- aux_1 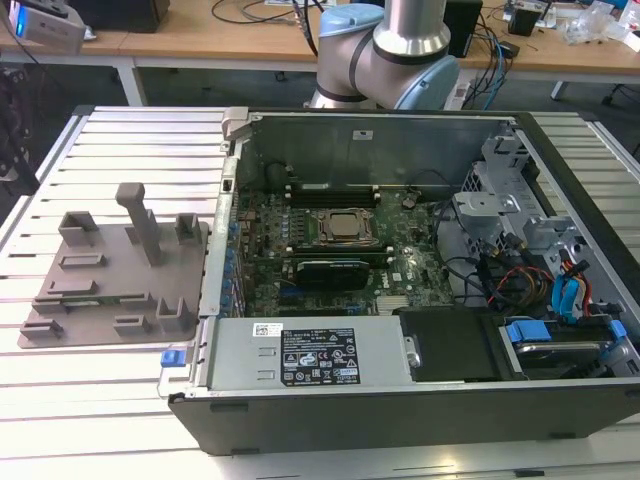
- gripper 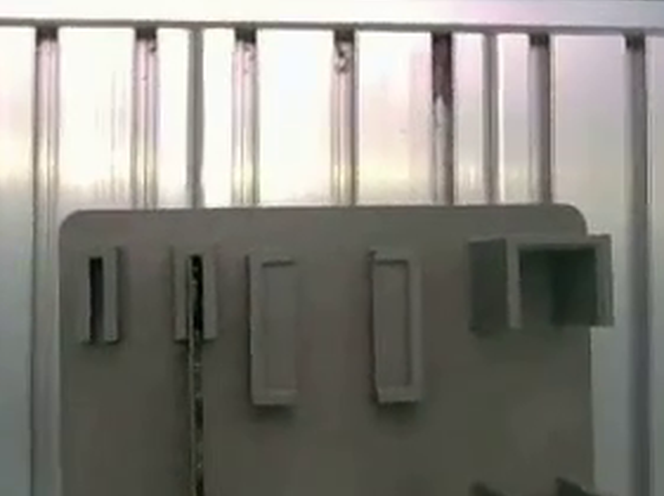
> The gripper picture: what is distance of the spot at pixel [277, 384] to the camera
352 mm.
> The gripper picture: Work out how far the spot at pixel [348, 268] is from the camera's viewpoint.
366 mm.
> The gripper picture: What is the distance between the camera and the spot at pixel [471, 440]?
372 mm.
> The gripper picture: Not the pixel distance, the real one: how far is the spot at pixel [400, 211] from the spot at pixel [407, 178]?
17 mm.
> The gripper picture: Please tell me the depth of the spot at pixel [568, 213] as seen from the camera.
385 mm.
